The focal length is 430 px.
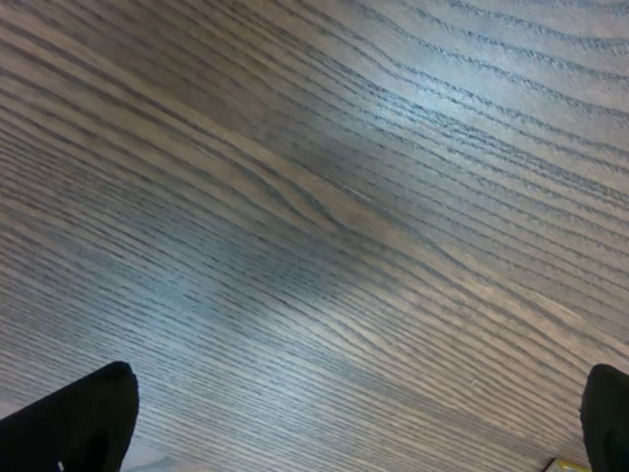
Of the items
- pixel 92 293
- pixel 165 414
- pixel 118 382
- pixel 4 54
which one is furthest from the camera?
pixel 165 414

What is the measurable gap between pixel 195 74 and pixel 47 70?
0.166 ft

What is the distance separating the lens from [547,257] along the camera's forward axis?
0.18 m

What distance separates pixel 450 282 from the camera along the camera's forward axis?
7.27 inches

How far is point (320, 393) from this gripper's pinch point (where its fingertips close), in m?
0.12

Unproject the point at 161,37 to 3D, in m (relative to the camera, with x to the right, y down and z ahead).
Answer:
(-0.053, -0.069, 0.153)

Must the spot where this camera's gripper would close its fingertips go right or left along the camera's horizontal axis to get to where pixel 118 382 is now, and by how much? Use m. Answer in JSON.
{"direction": "left", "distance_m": 0.046}

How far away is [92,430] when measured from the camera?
79mm

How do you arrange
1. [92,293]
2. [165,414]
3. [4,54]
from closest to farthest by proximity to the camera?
[4,54] → [92,293] → [165,414]

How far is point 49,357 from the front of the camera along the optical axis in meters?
0.20

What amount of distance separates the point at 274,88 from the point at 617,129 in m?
0.14

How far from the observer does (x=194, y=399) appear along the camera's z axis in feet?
0.68

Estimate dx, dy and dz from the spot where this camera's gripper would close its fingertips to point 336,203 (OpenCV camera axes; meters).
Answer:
(0.001, -0.047, 0.078)

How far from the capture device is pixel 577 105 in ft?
0.52

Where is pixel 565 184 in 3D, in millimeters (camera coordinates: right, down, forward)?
(105, -22, 169)

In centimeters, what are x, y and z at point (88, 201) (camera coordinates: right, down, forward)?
(-8.7, -1.3, 17.3)

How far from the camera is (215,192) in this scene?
17.2 cm

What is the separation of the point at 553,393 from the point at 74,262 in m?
0.23

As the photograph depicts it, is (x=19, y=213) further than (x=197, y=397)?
No

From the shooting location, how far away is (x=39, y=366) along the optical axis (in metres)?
0.20

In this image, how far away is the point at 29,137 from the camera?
165mm

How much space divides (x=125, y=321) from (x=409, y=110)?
0.488 ft

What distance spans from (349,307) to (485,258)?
0.209 ft

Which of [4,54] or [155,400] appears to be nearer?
[4,54]

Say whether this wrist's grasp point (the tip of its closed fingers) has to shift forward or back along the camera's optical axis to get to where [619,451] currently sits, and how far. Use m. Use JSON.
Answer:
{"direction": "back", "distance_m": 0.020}

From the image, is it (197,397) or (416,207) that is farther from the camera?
(197,397)
